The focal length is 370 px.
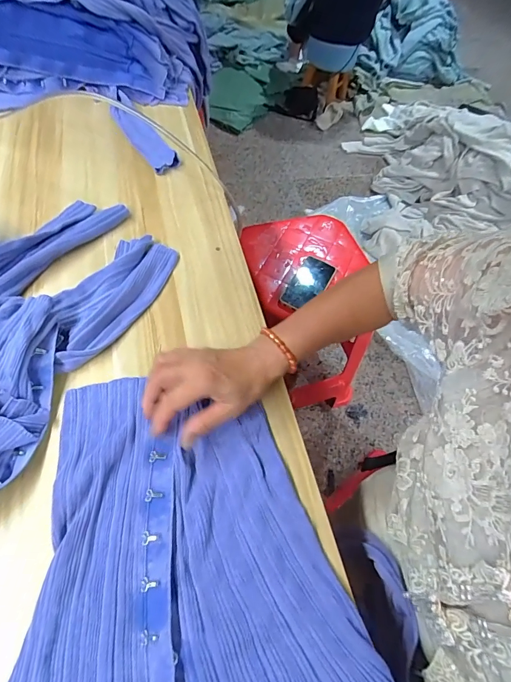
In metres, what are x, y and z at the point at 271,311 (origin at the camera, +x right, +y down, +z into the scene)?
(0.034, -0.062, 0.775)

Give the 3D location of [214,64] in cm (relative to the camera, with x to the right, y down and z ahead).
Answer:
(-24.7, -164.9, 218.4)

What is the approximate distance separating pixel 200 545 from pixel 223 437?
0.348 feet

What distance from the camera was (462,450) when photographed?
288mm

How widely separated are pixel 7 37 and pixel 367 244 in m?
1.35

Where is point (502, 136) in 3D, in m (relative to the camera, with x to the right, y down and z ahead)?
(1.073, -0.889, 1.614)

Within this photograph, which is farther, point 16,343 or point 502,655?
point 16,343

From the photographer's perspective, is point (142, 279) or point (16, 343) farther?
point (142, 279)

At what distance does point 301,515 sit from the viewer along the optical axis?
37.4cm

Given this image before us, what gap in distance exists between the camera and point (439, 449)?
31.0cm

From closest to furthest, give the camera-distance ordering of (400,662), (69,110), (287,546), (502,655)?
(502,655), (287,546), (400,662), (69,110)

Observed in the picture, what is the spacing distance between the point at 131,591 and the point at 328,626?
0.18 meters

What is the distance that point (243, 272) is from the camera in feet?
1.81

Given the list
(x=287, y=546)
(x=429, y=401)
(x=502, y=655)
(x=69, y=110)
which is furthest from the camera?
(x=429, y=401)

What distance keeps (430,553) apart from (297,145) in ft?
6.64

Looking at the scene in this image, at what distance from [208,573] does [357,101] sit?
8.511ft

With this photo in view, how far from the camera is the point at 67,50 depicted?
689mm

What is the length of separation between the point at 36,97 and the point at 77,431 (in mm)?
681

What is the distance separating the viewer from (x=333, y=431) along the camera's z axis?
46.22 inches

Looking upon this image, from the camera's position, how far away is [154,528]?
35.1 cm

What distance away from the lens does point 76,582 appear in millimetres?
322

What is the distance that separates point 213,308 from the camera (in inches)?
19.56

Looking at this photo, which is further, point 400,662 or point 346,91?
point 346,91
